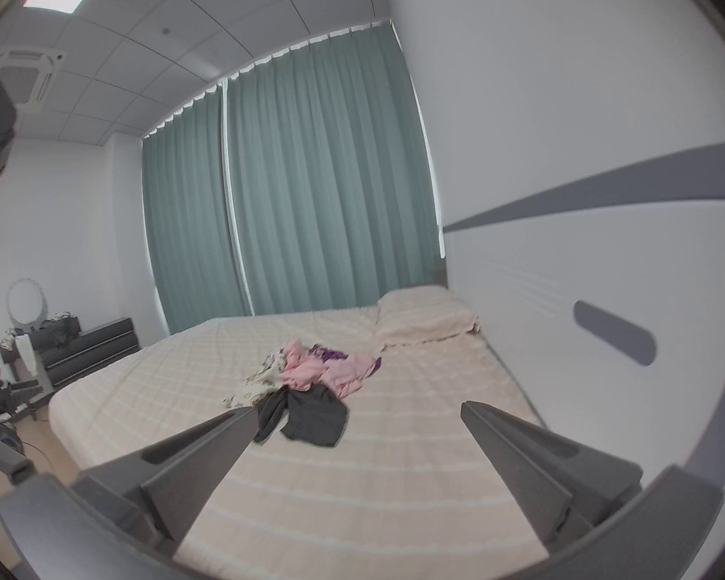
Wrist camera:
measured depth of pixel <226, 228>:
6.4ft
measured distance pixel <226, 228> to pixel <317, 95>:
4.9ft
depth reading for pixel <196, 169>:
6.2ft
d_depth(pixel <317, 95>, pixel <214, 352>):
1.8ft
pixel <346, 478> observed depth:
1.1ft
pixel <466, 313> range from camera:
2.7ft
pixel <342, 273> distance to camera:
6.2ft
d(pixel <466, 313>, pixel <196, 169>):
9.1ft
